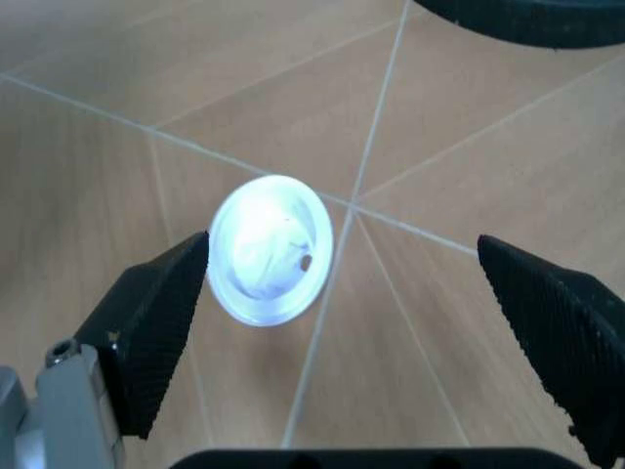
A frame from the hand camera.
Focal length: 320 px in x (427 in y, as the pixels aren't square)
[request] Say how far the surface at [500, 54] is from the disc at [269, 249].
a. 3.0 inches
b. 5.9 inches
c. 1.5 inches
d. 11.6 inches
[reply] d
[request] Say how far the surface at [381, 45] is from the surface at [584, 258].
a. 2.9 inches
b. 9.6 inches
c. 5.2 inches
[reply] b
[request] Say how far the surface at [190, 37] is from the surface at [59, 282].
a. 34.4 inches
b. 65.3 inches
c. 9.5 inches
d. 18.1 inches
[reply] c
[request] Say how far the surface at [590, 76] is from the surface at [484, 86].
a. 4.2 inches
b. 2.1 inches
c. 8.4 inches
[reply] a
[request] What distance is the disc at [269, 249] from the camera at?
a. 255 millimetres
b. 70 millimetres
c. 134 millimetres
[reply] a
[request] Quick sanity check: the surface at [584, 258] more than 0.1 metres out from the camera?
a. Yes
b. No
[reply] a
